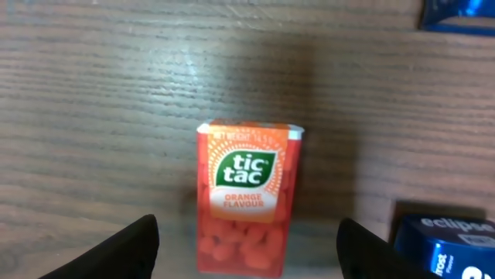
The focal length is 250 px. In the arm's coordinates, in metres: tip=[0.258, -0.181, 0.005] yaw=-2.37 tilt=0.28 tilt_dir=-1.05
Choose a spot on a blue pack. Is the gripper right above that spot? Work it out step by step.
Blue pack: at (445, 244)
Going straight down, the gripper lands at: (242, 233)
Gap right in the image ~ 0.071 m
Gap up in the image ~ 0.001 m
Image right, in the arm's axes = (cos(yaw), sin(yaw)) = (cos(-2.37), sin(-2.37)) = (-0.717, -0.697)
Image up, in the arm's axes = (-sin(yaw), cos(yaw)) = (0.697, -0.717)
Move = gap right * image right + gap up * image up = 0.071 * (-0.717, -0.697) + 0.001 * (0.697, -0.717) = (-0.050, -0.050) m
Target = tip + move = (0.258, -0.181) + (-0.050, -0.050) = (0.208, -0.231) m
Distance to move = sqrt((-0.050)**2 + (-0.050)**2) = 0.071 m
Lined up (within 0.02 m)? 0.071 >= 0.02, so no
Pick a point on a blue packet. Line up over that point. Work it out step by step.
Blue packet: at (445, 12)
Going straight down, the gripper lands at: (242, 233)
Gap right in the image ~ 0.070 m
Gap up in the image ~ 0.081 m
Image right, in the arm's axes = (cos(yaw), sin(yaw)) = (cos(-2.37), sin(-2.37)) = (-0.717, -0.697)
Image up, in the arm's axes = (-sin(yaw), cos(yaw)) = (0.697, -0.717)
Move = gap right * image right + gap up * image up = 0.070 * (-0.717, -0.697) + 0.081 * (0.697, -0.717) = (0.006, -0.107) m
Target = tip + move = (0.258, -0.181) + (0.006, -0.107) = (0.264, -0.288) m
Distance to move = sqrt(0.006**2 + (-0.107)**2) = 0.107 m
Lined up before moving (within 0.02 m)? 0.107 >= 0.02, so no
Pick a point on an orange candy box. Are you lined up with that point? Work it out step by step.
Orange candy box: at (248, 150)
Going straight down, the gripper lands at: (242, 233)
Gap right in the image ~ 0.002 m
Gap up in the image ~ 0.033 m
Image right, in the arm's axes = (cos(yaw), sin(yaw)) = (cos(-2.37), sin(-2.37)) = (-0.717, -0.697)
Image up, in the arm's axes = (-sin(yaw), cos(yaw)) = (0.697, -0.717)
Move = gap right * image right + gap up * image up = 0.002 * (-0.717, -0.697) + 0.033 * (0.697, -0.717) = (0.022, -0.025) m
Target = tip + move = (0.258, -0.181) + (0.022, -0.025) = (0.280, -0.206) m
Distance to move = sqrt(0.022**2 + (-0.025)**2) = 0.033 m
Lined up (within 0.02 m)? 0.033 >= 0.02, so no
